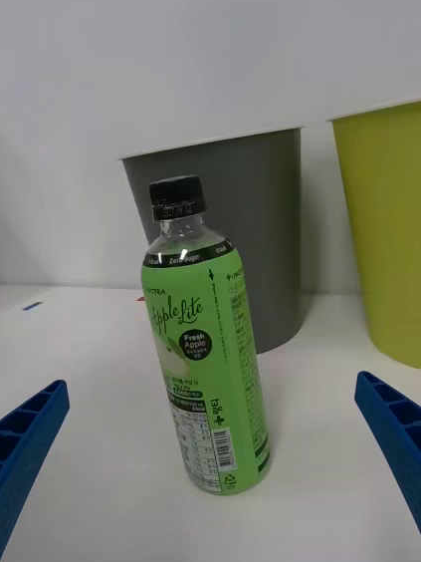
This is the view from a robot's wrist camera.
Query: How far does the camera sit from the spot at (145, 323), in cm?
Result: about 57.1 cm
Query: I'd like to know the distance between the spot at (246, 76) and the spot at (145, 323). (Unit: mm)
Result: about 359 mm
